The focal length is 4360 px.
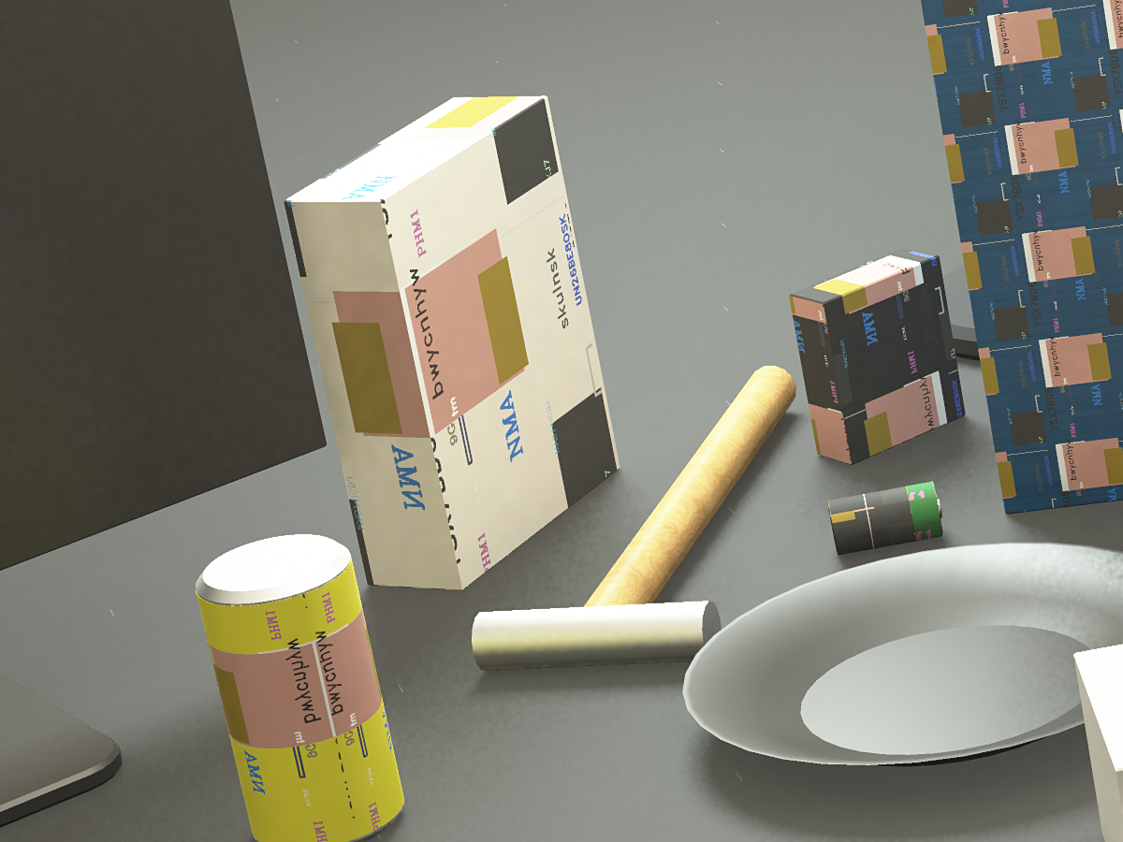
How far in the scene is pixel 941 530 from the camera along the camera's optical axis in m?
2.021

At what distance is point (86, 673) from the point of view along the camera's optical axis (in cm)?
207.1

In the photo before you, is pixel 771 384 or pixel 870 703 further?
pixel 771 384

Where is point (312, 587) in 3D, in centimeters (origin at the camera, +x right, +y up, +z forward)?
(-10.2, -6.9, 178.9)

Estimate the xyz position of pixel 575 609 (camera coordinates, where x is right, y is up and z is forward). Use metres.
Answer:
(0.006, -0.085, 1.960)

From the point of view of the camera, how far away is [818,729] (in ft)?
6.047

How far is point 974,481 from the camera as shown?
208.9 centimetres

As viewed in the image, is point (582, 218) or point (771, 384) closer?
point (771, 384)

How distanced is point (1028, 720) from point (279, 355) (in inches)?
16.72

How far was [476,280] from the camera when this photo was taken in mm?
2083

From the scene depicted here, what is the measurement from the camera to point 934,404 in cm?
216.2

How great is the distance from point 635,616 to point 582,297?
26.6 cm

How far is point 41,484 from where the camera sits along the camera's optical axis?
6.509 ft

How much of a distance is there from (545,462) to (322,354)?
137 mm

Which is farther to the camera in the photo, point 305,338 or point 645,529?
point 305,338

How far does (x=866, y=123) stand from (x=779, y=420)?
0.531 metres

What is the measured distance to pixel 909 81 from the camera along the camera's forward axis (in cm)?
275.8
